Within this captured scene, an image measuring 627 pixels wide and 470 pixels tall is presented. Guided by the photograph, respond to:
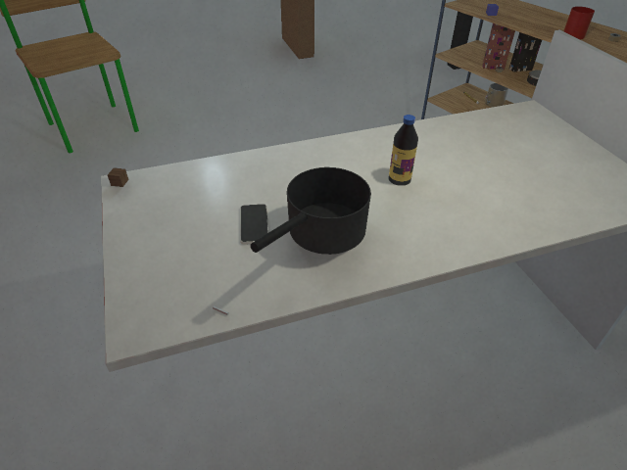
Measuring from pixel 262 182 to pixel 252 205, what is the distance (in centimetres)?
11.3

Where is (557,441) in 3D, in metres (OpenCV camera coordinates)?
(0.752, 0.634, 1.460)

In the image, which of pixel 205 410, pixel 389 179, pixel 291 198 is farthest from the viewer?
pixel 205 410

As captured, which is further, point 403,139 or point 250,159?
point 250,159

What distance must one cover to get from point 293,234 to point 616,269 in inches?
43.68

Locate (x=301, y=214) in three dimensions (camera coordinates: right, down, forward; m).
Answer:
(-0.027, -0.045, 1.058)

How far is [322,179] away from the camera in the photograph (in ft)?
3.999

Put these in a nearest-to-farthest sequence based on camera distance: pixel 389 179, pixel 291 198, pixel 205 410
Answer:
pixel 291 198, pixel 389 179, pixel 205 410

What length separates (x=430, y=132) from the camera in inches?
61.00

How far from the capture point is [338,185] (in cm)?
122.7

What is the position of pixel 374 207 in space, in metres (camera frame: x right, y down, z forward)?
(0.163, -0.074, 1.264)

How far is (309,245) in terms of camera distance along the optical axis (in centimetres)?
112.7

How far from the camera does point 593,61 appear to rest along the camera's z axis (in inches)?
57.41

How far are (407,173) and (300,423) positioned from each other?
2.758 ft

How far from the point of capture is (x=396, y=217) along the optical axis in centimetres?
123.2

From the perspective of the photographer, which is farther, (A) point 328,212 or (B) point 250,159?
(B) point 250,159

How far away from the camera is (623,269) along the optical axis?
4.977ft

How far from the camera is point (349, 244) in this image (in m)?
1.127

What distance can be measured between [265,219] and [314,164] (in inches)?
11.55

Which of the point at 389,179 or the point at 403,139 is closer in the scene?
the point at 403,139

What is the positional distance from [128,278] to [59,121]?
6.022 feet

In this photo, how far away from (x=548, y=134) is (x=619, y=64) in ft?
0.882

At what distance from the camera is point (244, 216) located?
3.998 feet
